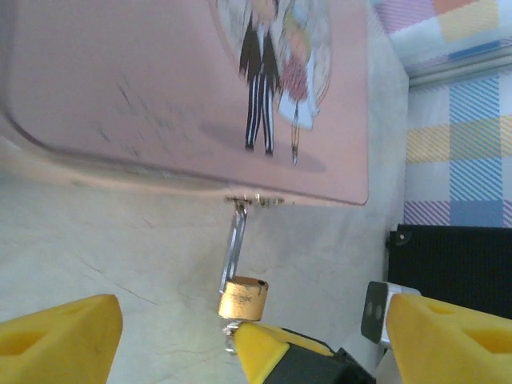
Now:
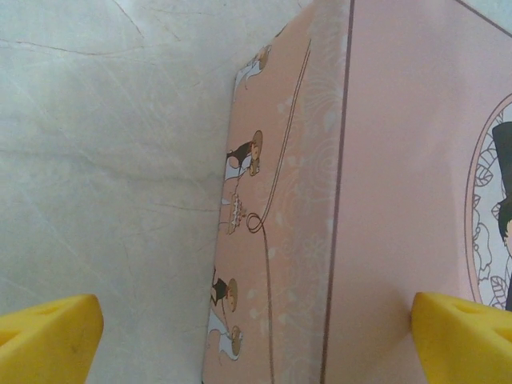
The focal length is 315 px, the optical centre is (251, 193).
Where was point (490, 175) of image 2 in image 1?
out of view
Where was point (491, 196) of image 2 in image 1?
out of view
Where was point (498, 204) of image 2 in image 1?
out of view
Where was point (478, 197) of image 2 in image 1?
out of view
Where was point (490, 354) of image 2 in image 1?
on the gripper
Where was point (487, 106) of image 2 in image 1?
out of view
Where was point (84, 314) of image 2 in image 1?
on the gripper
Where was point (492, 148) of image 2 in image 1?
out of view
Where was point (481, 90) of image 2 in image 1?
out of view
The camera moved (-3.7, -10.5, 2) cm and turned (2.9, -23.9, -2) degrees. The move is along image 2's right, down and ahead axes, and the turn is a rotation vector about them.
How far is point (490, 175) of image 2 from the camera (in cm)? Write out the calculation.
Match in image 1: out of view, so can't triangulate
Estimated depth ≈ 11.5 cm
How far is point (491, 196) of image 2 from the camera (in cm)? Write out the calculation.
Match in image 1: out of view, so can't triangulate
Estimated depth ≈ 11.5 cm
